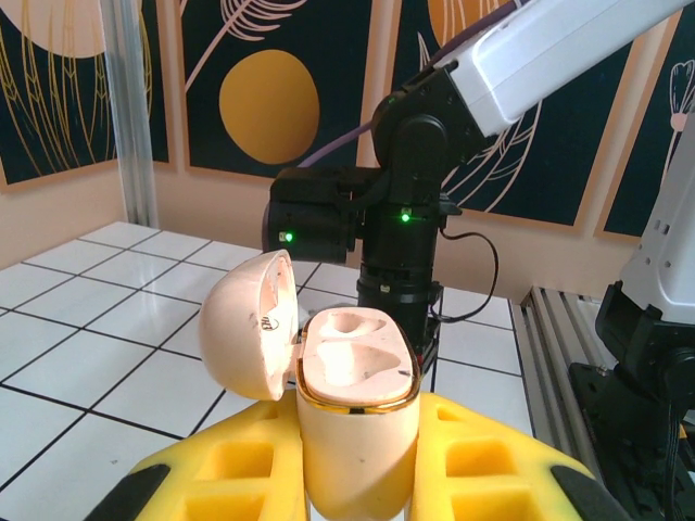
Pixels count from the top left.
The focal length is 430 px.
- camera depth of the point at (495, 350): 531 millimeters
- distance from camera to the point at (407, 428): 70 millimeters
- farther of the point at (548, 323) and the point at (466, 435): The point at (548, 323)
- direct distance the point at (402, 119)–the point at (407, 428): 230 millimeters
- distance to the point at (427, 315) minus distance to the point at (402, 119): 67 millimeters
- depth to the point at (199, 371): 446 millimeters
